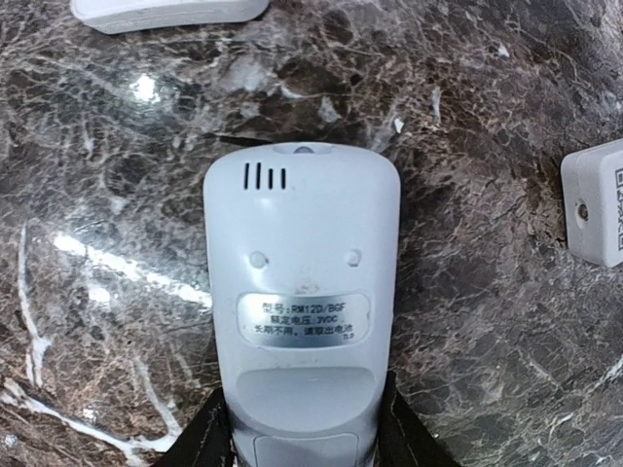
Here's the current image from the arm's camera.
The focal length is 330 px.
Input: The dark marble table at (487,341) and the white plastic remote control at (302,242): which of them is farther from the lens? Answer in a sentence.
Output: The dark marble table, it's more distant.
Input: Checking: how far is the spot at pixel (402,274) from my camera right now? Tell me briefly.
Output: Approximately 92 mm.
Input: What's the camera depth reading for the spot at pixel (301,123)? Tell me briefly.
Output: Somewhere near 83 mm.
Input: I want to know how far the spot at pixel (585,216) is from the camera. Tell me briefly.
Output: Approximately 77 mm.
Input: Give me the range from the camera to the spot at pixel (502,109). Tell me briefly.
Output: 83 mm, roughly.
